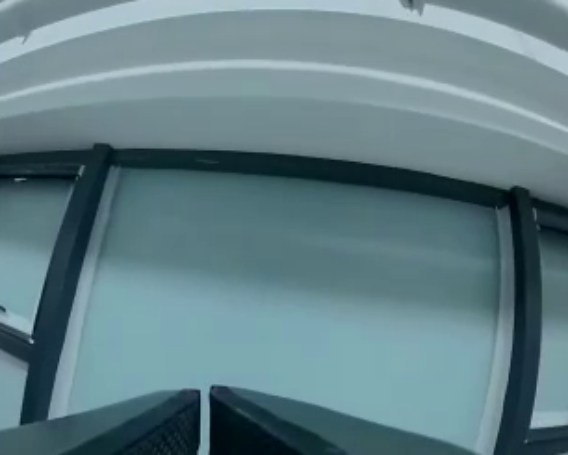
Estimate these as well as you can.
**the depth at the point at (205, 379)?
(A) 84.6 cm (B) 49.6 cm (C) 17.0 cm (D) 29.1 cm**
A

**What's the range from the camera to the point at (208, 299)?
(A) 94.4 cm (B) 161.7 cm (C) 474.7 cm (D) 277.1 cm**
A

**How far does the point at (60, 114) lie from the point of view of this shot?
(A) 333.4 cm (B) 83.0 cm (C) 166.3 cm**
B

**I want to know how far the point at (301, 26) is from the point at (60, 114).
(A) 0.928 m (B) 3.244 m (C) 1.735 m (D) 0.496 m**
A

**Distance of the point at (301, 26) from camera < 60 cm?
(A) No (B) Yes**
A

